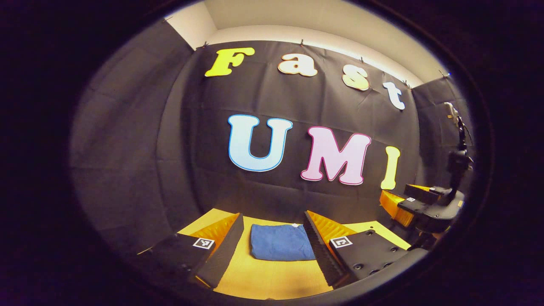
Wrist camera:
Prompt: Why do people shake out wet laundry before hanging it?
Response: Shaking it out loosens wrinkles and helps it dry more evenly.

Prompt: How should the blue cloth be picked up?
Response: Pinch a folded edge gently between the fingers and lift it slowly.

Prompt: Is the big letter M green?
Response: No, the M is pink.

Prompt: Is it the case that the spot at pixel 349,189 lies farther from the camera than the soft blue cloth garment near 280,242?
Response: Yes

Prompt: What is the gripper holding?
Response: It doesn't appear to be holding anything; its jaws are open on either side of a blue cloth.

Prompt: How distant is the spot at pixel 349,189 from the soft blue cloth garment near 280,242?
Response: Around 444 mm

